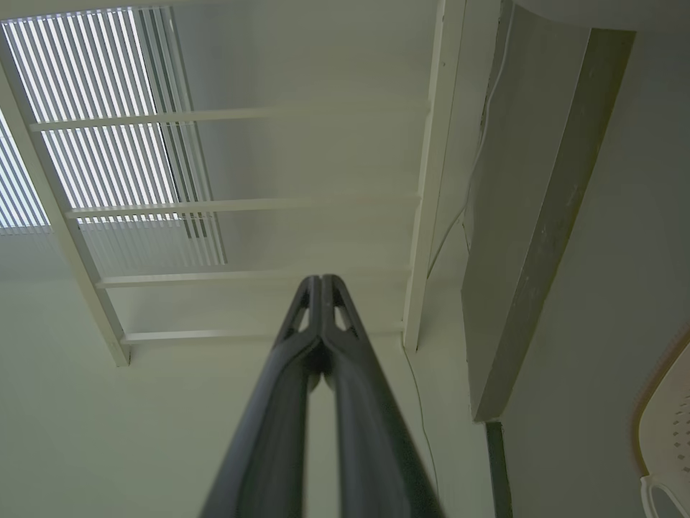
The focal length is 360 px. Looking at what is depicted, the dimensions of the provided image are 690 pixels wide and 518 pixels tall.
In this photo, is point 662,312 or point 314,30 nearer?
point 662,312

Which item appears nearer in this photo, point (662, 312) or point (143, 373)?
point (662, 312)

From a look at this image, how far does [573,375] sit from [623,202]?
347 millimetres

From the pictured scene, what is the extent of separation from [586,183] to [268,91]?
72.3 centimetres

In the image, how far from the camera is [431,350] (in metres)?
1.047

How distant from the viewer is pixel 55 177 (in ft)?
2.231

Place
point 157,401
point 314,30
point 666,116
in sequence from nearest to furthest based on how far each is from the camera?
1. point 666,116
2. point 314,30
3. point 157,401

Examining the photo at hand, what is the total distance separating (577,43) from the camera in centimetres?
55.8

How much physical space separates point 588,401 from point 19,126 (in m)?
1.229

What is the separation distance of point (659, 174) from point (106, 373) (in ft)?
4.395

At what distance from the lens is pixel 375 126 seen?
0.952 metres

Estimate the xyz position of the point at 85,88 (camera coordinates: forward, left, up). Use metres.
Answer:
(0.763, 0.618, 0.410)

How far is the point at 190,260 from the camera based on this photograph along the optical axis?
1088 mm

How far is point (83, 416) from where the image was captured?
0.940 m

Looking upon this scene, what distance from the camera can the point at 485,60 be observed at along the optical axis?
84.4 centimetres

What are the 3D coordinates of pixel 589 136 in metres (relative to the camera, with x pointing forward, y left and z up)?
(0.612, -0.407, 0.204)

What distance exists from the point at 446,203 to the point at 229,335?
735 mm

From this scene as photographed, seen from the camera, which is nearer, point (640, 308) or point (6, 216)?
point (640, 308)

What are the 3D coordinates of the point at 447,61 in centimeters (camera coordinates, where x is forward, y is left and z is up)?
(65.2, -18.6, 35.9)

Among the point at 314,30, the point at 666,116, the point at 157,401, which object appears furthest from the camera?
the point at 157,401

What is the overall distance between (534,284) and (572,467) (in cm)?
37.5

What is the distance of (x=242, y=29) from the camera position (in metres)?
0.795

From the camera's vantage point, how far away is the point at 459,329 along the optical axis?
1071 mm
